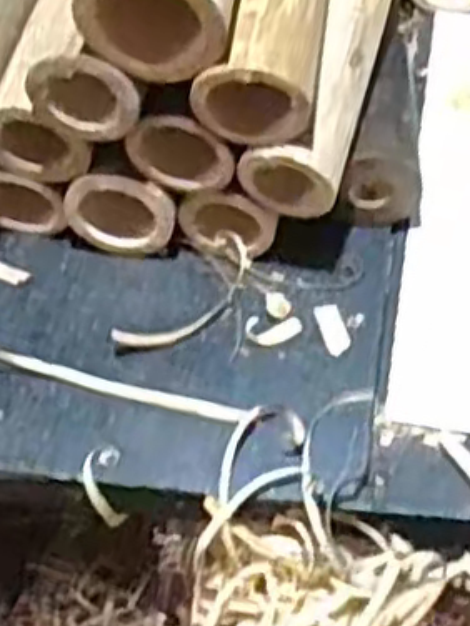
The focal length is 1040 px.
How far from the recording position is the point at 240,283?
48.5 centimetres

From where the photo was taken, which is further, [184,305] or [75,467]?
[184,305]

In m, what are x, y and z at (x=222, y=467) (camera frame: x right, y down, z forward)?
(-0.005, 0.064, 0.434)

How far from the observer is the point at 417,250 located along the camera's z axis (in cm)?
50.8

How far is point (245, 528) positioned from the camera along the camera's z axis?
0.451 meters

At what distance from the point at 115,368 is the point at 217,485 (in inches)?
3.01

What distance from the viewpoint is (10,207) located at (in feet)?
1.731

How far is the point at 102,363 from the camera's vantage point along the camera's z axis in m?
0.474

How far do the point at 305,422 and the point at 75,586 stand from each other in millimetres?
572

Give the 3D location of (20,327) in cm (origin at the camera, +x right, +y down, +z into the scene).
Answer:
(-10.1, 0.7, 49.0)

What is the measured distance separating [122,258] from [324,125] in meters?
0.128

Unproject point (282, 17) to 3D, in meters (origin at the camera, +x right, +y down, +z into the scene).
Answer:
(0.019, -0.118, 0.408)

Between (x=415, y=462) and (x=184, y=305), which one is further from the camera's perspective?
(x=184, y=305)

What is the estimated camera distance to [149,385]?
0.468 meters

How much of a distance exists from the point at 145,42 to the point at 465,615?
21.06 inches

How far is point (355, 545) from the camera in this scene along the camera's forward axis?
46.0 cm

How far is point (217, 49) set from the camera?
389 mm

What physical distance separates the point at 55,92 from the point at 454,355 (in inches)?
8.28

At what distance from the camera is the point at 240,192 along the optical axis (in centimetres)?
46.3

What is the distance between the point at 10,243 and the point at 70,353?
77mm
